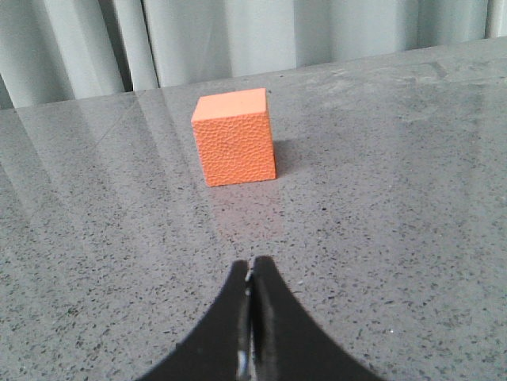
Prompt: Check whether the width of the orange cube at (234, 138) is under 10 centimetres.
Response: Yes.

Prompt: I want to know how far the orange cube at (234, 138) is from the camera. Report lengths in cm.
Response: Maybe 30.5 centimetres.

